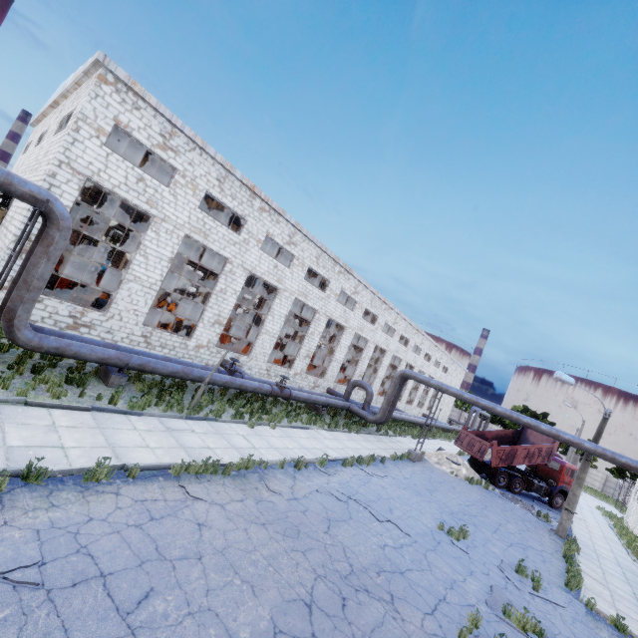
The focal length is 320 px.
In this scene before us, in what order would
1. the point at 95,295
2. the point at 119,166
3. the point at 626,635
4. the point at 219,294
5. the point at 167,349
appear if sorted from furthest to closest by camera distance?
the point at 95,295, the point at 219,294, the point at 167,349, the point at 119,166, the point at 626,635

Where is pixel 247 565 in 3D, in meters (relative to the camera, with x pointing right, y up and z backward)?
(-1.37, -4.73, -6.11)

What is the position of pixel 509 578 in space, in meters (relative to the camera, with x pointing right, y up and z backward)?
(6.05, -8.22, -10.10)

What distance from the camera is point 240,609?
5.15m

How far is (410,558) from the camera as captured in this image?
8836 mm

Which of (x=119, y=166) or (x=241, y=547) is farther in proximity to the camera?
(x=119, y=166)

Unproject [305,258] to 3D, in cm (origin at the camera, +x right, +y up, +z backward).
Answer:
(-97, 435, -2298)

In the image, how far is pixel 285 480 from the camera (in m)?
10.2

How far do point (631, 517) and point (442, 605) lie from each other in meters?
38.4

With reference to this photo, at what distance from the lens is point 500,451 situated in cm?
2303

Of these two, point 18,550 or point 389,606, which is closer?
point 18,550

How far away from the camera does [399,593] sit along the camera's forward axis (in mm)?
7195

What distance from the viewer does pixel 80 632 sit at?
3.93 m

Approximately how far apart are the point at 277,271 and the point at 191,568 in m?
17.6

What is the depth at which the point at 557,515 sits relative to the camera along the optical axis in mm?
23000

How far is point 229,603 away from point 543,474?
2971 cm

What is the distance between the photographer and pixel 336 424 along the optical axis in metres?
20.1

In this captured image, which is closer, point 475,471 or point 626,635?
point 626,635

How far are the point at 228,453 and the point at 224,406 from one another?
368 cm

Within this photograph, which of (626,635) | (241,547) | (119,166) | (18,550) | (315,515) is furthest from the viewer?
(119,166)

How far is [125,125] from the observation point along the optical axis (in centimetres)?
1345

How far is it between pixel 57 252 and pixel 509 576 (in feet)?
56.8

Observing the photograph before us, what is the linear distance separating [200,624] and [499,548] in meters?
12.4
